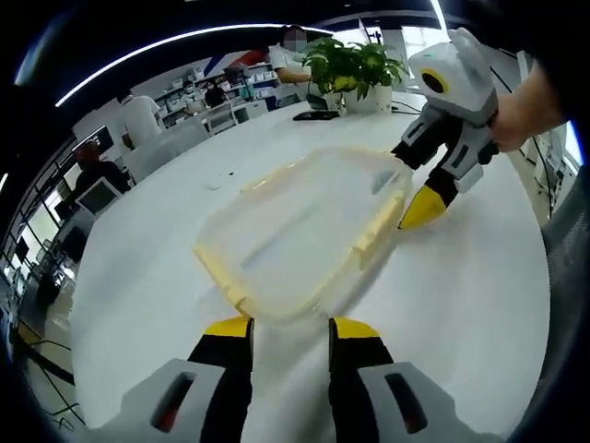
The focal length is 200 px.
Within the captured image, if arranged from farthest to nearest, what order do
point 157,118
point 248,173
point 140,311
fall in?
point 157,118 → point 248,173 → point 140,311

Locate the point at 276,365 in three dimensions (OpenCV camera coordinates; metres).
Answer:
(-0.011, 0.101, 0.120)

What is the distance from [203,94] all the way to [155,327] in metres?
4.87

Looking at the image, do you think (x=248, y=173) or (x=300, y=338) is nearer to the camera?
(x=300, y=338)

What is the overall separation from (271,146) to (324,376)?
1.581 feet

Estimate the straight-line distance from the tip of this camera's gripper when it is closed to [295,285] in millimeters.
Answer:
23

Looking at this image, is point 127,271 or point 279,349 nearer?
point 279,349

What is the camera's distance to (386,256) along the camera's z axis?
168 mm

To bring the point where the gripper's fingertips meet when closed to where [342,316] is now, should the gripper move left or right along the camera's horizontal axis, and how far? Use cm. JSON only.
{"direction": "right", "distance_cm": 4.3}

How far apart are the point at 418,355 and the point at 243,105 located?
3500 millimetres

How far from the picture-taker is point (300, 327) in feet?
0.46

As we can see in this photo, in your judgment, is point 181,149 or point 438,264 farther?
point 181,149

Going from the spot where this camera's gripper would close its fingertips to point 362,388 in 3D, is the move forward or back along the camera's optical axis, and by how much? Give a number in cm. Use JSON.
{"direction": "back", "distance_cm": 7.9}

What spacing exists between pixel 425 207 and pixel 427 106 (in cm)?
12.5

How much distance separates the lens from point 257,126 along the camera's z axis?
2.380 feet

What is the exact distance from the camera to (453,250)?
0.486 ft

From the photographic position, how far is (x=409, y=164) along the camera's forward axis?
0.18m

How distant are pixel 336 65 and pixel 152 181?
2.568ft

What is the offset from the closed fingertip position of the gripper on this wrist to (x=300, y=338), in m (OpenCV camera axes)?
(0.010, 0.033, 0.009)

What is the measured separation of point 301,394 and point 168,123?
546.7 cm

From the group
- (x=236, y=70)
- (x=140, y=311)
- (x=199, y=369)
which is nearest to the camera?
(x=199, y=369)

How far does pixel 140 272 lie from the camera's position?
8.94 inches

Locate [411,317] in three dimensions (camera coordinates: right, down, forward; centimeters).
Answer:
(9.5, 6.9, 12.1)

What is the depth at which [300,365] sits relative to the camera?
11.6 centimetres

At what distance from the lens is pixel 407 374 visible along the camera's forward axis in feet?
0.15

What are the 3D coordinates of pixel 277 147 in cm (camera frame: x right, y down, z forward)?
(-3.4, -20.2, 45.1)

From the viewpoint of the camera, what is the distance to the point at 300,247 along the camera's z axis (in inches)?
6.83
